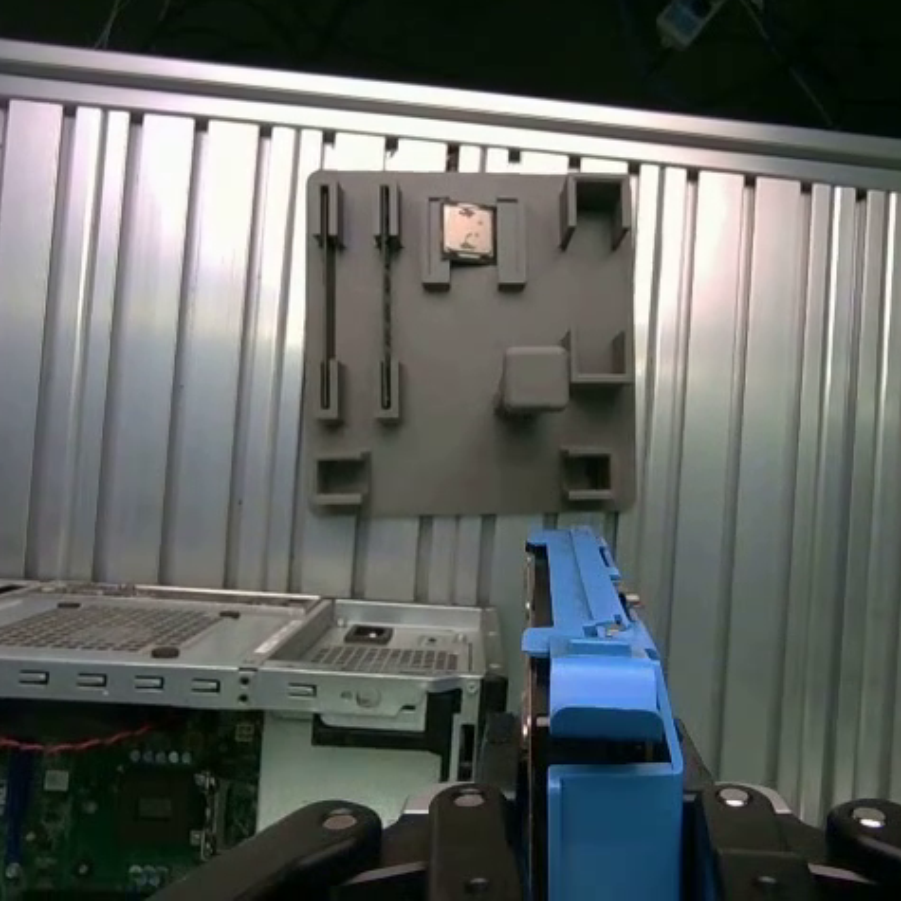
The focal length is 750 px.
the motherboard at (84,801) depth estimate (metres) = 0.439
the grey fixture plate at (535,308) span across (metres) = 0.203
